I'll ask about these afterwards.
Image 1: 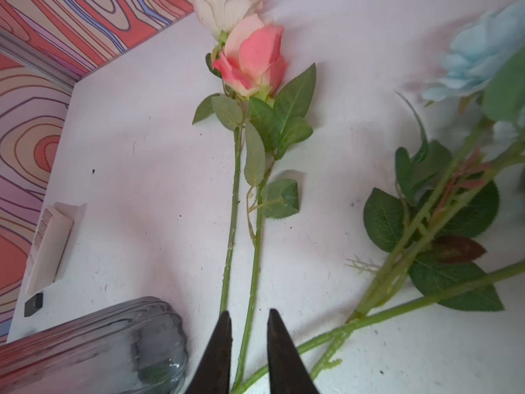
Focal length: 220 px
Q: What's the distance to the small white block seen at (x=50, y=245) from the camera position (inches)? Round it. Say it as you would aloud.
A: Thirteen inches
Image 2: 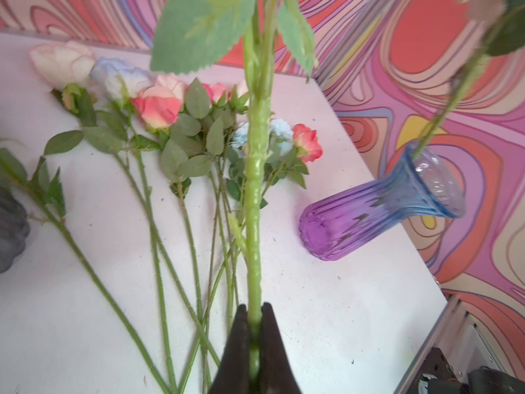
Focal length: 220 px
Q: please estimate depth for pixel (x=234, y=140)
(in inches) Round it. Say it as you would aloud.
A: Fifteen inches
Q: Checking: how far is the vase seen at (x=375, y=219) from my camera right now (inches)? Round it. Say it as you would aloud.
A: Thirteen inches
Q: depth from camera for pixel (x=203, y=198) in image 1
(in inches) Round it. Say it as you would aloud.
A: Ten inches
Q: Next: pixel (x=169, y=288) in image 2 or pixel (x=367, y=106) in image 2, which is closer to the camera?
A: Pixel (x=169, y=288) in image 2
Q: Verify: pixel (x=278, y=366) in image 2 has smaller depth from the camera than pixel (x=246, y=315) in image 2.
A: Yes
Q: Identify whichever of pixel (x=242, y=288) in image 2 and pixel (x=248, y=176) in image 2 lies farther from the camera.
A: Pixel (x=242, y=288) in image 2
